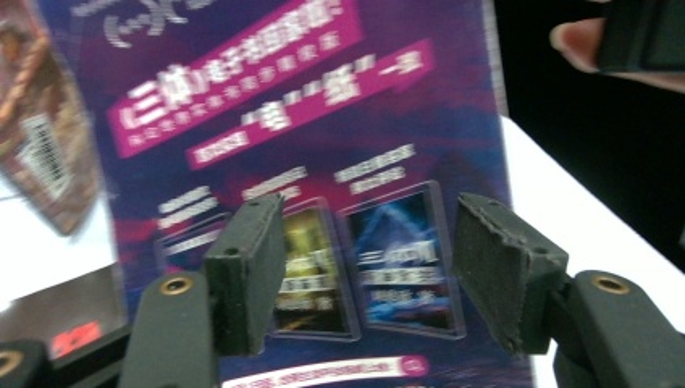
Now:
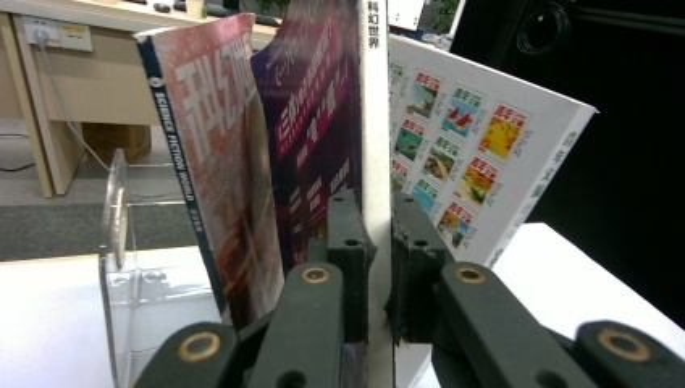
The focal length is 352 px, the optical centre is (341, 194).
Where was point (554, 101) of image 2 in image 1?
out of view
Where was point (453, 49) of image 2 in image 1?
out of view
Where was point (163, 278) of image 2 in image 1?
out of view
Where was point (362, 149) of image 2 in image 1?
moved
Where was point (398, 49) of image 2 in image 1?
out of view
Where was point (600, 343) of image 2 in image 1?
on the gripper
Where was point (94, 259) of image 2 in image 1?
out of view
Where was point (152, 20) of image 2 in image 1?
out of view
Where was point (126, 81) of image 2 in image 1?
out of view
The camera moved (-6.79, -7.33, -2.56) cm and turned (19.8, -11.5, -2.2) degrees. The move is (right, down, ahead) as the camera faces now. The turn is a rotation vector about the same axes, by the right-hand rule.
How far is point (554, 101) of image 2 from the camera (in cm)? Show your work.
Same point in image 1: out of view, so can't triangulate
Depth by eye ~ 19.6 cm
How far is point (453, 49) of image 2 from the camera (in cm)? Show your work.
Same point in image 1: out of view, so can't triangulate
Depth by eye ~ 138.1 cm
